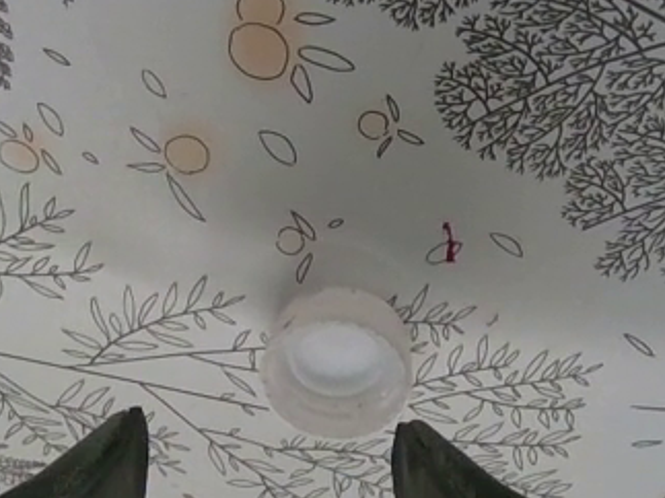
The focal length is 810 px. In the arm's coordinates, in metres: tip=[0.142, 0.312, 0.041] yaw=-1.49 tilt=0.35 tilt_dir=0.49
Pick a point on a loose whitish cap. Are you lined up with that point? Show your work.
Loose whitish cap: pixel (336, 361)
Where the gripper would land: (288, 355)
Gap right in the image ≈ 0.010 m
Gap up in the image ≈ -0.001 m
Image right, in the arm's axes = (cos(yaw), sin(yaw)) = (cos(-1.49), sin(-1.49)) = (0.081, -0.997)
Image up, in the arm's axes = (-sin(yaw), cos(yaw)) = (0.997, 0.081)
Move = gap right × image right + gap up × image up = 0.010 × (0.081, -0.997) + (-0.001) × (0.997, 0.081) = (0.000, -0.010) m
Target = tip + move = (0.142, 0.312) + (0.000, -0.010) = (0.142, 0.302) m
Distance to move = √(0.000² + (-0.010)²) = 0.010 m
Lined up (within 0.02 m)? 0.010 < 0.02, so yes
